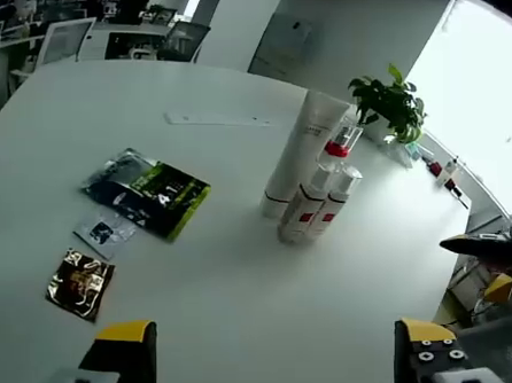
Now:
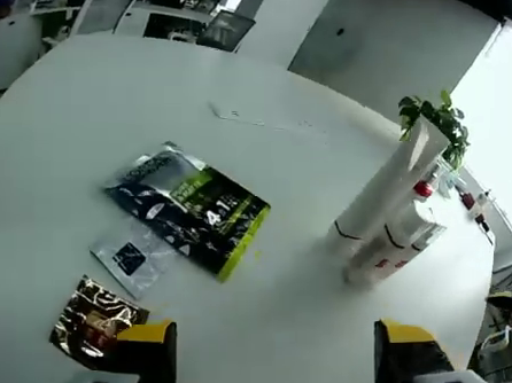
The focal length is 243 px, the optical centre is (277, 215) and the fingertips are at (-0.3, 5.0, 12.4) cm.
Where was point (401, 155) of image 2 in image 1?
[302, 120]
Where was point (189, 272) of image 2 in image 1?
[146, 238]
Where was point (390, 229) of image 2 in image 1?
[304, 186]
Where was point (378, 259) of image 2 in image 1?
[299, 214]
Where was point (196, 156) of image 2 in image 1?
[152, 156]
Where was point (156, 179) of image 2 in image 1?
[119, 176]
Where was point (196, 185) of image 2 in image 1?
[150, 177]
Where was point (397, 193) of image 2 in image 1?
[307, 155]
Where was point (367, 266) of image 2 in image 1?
[294, 222]
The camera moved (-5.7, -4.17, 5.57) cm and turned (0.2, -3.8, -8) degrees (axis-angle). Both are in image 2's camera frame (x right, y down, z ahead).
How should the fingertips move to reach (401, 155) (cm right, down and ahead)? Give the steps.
Match in image 1: (302, 120)
Lens distortion: too large to triangulate
Depth ≈ 20.0 cm
Right of the camera ≈ 11.5 cm
Down from the camera ≈ -5.6 cm
Offset = (right, down, depth) − fingertips = (11.5, -5.6, 20.0) − (-0.3, 5.0, 12.4) = (11.8, -10.6, 7.6) cm
Would the fingertips close on that exact spot? no
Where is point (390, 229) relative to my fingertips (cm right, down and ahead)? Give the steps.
Match in image 1: (304, 186)
Lens distortion: too large to triangulate
Depth ≈ 21.8 cm
Right of the camera ≈ 11.0 cm
Down from the camera ≈ 1.4 cm
Offset = (right, down, depth) − fingertips = (11.0, 1.4, 21.8) − (-0.3, 5.0, 12.4) = (11.3, -3.6, 9.4) cm
Would the fingertips close on that exact spot? no
